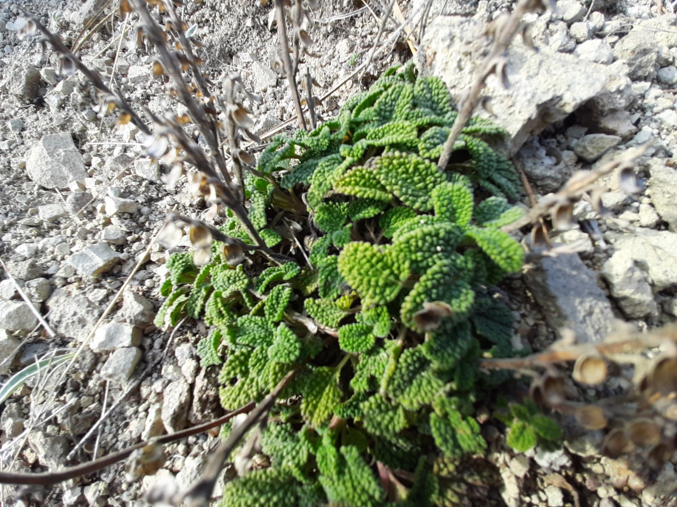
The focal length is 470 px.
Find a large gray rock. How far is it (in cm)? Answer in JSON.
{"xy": [525, 77], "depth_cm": 20.2}
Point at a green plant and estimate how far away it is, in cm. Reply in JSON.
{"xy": [529, 426], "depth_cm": 14.3}
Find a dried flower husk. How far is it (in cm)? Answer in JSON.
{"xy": [145, 460], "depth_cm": 14.5}
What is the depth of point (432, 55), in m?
0.227
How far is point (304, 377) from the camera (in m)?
0.178
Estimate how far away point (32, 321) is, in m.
0.221
